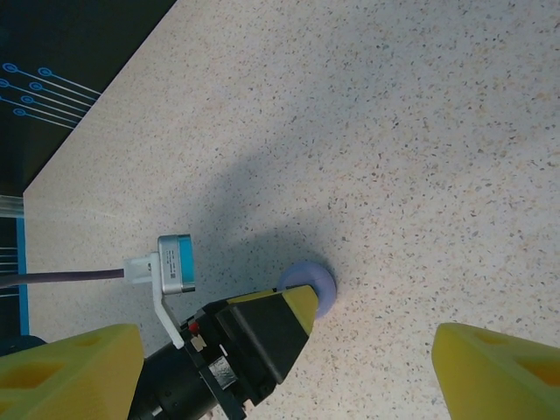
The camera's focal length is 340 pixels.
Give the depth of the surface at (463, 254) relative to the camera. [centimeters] about 23.5 cm
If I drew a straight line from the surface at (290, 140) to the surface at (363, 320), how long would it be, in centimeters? about 17.8 cm
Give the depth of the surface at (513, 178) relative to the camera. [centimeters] about 22.2 cm
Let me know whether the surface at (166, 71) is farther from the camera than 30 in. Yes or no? no
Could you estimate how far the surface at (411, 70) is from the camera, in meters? about 0.270 m
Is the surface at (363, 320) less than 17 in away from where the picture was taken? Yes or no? yes
